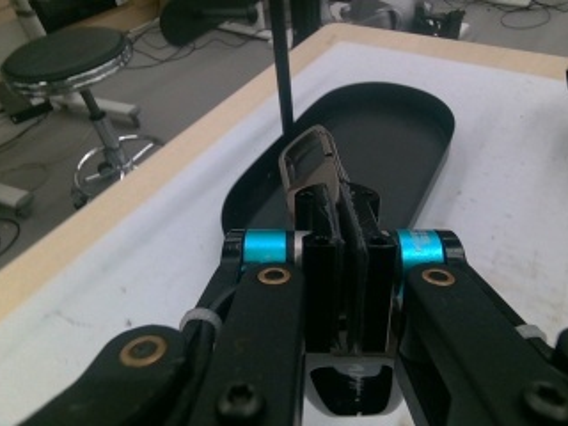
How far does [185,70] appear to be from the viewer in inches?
77.65

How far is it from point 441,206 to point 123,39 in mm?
1003

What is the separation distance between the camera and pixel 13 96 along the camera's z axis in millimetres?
1874

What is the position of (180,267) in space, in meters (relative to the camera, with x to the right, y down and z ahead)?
(-0.087, 0.045, 0.327)

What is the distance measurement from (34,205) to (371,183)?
55.09 inches

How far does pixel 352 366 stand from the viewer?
87 mm

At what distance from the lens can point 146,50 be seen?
218.8 centimetres

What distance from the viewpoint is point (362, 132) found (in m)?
0.431

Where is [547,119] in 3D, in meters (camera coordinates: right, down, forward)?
(0.296, -0.105, 0.417)

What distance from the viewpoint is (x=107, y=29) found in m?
1.089

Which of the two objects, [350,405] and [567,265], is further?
[567,265]

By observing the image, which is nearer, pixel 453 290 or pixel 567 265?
pixel 453 290

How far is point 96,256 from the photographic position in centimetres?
34.5

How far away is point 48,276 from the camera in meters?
0.341

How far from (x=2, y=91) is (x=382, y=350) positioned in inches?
94.15

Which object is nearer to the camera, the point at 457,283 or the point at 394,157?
the point at 457,283

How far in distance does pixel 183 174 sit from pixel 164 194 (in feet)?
0.107

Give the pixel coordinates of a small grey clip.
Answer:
(311, 160)
